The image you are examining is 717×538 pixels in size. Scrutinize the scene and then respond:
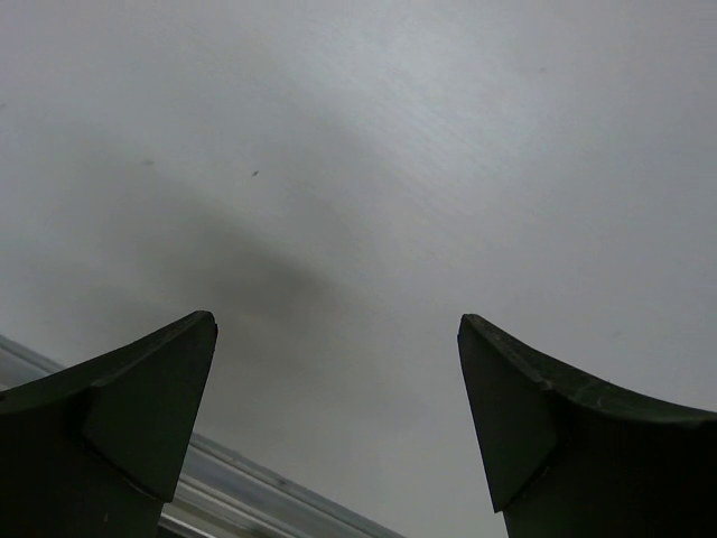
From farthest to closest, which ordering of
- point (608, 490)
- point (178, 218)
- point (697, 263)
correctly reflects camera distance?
1. point (697, 263)
2. point (178, 218)
3. point (608, 490)

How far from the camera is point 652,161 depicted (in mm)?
254

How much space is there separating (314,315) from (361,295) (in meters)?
0.030

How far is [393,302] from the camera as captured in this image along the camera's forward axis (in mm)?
264

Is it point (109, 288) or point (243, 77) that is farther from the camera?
point (109, 288)

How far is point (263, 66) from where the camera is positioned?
8.85 inches

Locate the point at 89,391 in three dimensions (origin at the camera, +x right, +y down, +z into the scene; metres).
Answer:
(-0.049, 0.022, 0.082)

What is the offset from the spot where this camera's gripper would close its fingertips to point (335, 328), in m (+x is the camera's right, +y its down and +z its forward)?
(-0.003, 0.017, 0.117)

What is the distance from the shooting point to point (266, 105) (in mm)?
230

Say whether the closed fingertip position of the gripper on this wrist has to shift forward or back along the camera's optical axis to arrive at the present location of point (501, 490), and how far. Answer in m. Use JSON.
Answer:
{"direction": "back", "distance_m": 0.043}

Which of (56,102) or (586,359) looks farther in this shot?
(586,359)

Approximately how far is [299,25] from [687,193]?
24.4 centimetres

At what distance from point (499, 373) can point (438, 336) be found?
0.546ft

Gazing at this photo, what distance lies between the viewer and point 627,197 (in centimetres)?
25.9

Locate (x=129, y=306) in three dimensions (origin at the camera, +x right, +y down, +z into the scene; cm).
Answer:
(-12.7, 1.9, 25.3)

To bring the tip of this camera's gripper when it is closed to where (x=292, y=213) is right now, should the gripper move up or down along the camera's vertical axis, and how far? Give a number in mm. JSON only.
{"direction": "up", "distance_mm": 50}

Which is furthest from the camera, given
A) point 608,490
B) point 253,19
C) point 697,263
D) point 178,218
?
point 697,263

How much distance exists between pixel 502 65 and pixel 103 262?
0.801 ft

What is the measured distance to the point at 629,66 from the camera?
0.784 feet

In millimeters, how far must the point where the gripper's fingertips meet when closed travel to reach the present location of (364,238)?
110

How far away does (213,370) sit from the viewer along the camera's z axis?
0.876 feet

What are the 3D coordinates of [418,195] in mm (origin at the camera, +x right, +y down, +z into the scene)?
(39, -44, 249)

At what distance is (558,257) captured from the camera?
0.869ft

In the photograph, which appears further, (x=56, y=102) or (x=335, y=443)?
(x=335, y=443)

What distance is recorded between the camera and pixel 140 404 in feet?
0.330
